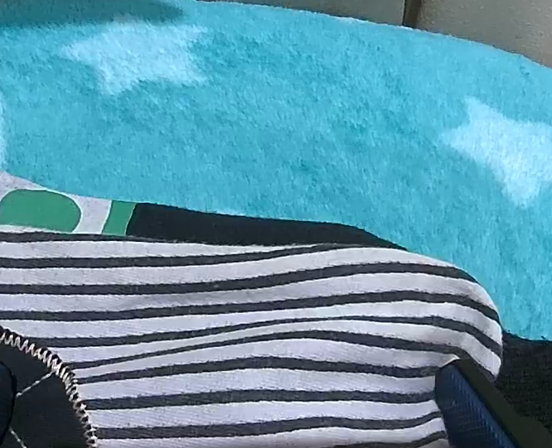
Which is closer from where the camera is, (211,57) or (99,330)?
(99,330)

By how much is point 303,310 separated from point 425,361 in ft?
0.094

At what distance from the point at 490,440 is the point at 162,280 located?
0.075m

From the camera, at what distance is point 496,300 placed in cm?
13.5

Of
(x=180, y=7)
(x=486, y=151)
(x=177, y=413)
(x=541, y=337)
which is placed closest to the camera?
(x=177, y=413)

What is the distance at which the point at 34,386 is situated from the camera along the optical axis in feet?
0.317

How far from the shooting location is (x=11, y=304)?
10.6 cm

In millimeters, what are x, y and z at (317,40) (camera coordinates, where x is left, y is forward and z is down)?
(-18, 198, -75)

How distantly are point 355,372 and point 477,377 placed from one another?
2.6 centimetres

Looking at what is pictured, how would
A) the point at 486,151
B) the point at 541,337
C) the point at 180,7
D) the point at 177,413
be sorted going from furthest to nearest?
the point at 180,7, the point at 486,151, the point at 541,337, the point at 177,413

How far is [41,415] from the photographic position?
92mm

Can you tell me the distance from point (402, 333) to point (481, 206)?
0.073 m

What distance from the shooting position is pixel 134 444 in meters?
0.089

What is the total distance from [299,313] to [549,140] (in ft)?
0.461

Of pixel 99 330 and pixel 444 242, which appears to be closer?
pixel 99 330

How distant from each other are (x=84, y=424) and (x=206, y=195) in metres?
0.075

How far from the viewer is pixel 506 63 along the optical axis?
21.3cm

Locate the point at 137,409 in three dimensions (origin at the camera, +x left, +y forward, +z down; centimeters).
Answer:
(2.7, 9.4, 3.7)

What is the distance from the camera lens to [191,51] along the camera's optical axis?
7.30 inches

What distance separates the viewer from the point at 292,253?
0.352 ft

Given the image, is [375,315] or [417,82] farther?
[417,82]

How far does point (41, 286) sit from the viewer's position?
107mm

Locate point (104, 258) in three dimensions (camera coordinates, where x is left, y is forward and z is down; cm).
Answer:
(3.8, 11.0, 0.8)
